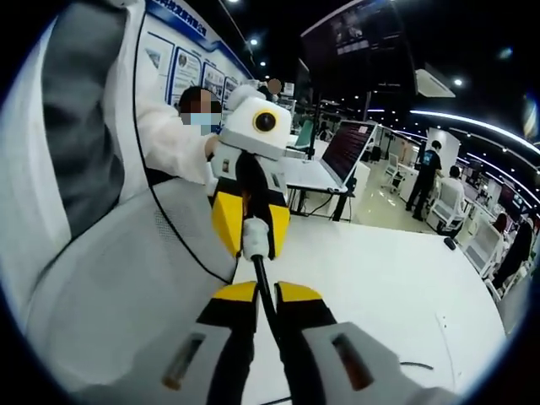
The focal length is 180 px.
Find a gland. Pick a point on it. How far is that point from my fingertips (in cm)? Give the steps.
Where the fingertips would meet: pixel (274, 285), depth ≈ 12.5 cm
Gland: pixel (254, 239), depth ≈ 12.1 cm
Forward = object depth - fingertip depth = 12.1 - 12.5 = -0.4 cm
Right of the fingertips ≈ -1.5 cm
Down from the fingertips ≈ -3.7 cm
Distance = sqrt(forward^2 + right^2 + down^2) = sqrt((-0.4)^2 + (-1.5)^2 + (-3.7)^2) = 4.0 cm
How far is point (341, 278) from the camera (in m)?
0.405
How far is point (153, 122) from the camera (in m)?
0.243
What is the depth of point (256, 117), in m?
0.176
